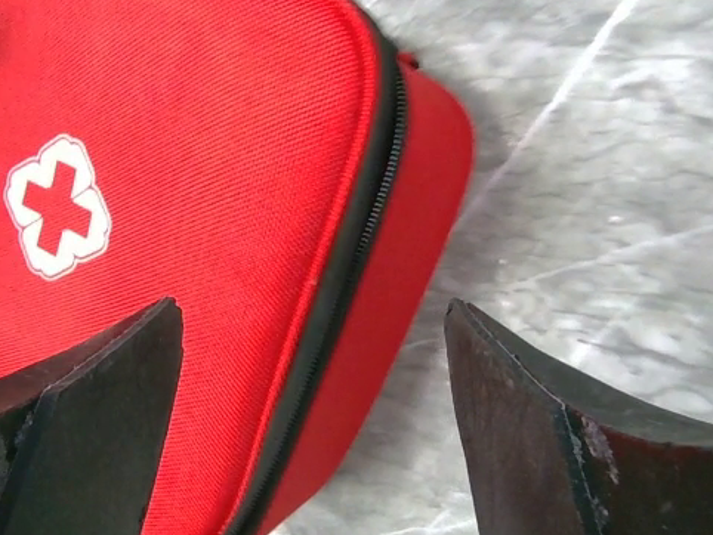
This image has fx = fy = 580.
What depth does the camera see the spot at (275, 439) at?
Somewhere near 20.0 cm.
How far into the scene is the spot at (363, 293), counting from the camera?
Maybe 20.4 cm.
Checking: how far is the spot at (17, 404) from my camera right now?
Depth: 7.8 cm.
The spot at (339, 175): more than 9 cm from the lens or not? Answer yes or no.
yes
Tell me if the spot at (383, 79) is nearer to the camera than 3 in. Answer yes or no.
no
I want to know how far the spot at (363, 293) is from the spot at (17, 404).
Roughly 13.5 cm.
